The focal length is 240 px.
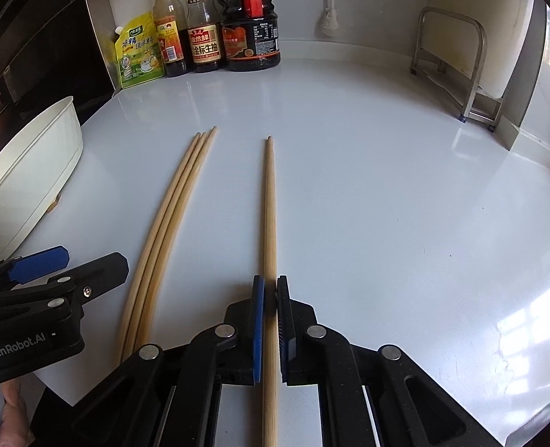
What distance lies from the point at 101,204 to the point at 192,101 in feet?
0.654

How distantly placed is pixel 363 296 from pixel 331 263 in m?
0.028

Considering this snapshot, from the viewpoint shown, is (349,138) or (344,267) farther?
(349,138)

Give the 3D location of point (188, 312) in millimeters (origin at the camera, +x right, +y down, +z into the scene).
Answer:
(-49, 51, 124)

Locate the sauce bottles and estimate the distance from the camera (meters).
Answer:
(220, 30), 0.329 meters

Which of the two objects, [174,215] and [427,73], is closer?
[174,215]

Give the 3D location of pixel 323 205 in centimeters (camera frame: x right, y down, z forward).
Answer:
(3.4, -1.3, 16.5)

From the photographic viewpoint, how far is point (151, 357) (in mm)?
60

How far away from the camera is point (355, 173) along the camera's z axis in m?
0.184

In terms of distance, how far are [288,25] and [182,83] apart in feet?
0.790

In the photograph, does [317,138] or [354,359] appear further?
[317,138]

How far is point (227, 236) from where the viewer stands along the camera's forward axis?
15.4 centimetres

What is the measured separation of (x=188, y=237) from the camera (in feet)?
0.509

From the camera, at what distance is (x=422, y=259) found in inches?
5.33

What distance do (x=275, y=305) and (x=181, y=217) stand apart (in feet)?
0.308

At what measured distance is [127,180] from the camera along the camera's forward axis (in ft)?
0.654

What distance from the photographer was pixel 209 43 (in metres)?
0.336

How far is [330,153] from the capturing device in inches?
7.90
